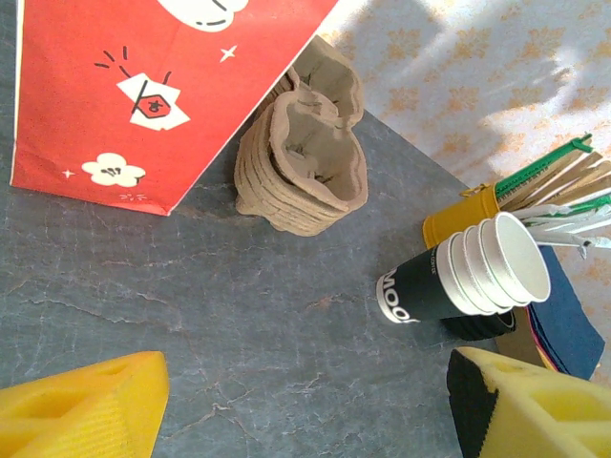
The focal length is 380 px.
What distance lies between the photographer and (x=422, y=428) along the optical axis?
406 mm

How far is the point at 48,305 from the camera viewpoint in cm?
24.4

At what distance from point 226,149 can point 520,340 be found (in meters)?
0.486

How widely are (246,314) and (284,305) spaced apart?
0.042 metres

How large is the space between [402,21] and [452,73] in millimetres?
120

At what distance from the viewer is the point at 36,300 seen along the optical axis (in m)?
0.242

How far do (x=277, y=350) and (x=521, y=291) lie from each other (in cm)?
21.9

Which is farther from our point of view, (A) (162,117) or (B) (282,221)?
(B) (282,221)

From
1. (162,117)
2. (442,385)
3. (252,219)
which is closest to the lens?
(162,117)

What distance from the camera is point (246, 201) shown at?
12.75 inches

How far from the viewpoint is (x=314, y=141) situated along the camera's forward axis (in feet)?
1.195

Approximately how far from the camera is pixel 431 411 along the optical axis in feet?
1.393

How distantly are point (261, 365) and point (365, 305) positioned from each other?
153mm

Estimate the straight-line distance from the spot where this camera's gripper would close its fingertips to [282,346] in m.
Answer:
0.257

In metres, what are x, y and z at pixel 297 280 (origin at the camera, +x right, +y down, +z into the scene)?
(-0.004, 0.051, 0.380)

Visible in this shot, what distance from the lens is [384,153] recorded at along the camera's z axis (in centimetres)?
58.1

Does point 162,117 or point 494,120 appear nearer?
point 162,117

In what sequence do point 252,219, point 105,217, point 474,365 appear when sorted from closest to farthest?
point 474,365, point 105,217, point 252,219

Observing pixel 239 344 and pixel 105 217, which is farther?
pixel 239 344

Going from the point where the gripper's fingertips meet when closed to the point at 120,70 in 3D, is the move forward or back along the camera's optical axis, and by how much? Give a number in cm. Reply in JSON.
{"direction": "forward", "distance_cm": 8.1}

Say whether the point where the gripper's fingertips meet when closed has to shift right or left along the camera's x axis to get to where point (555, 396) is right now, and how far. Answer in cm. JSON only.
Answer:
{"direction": "right", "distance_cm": 4.6}

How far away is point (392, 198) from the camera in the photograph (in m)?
0.546

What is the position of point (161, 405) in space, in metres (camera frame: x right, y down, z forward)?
(-0.034, 0.043, 0.092)

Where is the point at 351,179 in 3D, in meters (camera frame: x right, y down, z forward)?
(0.046, -0.045, 0.341)

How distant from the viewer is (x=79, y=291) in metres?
0.258

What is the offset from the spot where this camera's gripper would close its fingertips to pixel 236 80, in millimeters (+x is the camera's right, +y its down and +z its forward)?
(-34, -110, 96)

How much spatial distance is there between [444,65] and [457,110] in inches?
3.65
